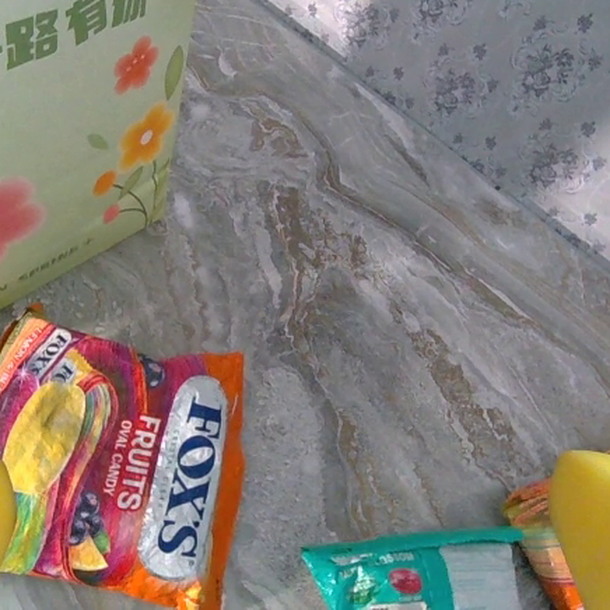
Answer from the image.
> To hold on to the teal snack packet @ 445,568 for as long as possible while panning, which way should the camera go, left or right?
right
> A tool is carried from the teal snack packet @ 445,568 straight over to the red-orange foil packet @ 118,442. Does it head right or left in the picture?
left
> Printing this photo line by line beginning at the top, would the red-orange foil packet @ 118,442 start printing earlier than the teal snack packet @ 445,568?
yes
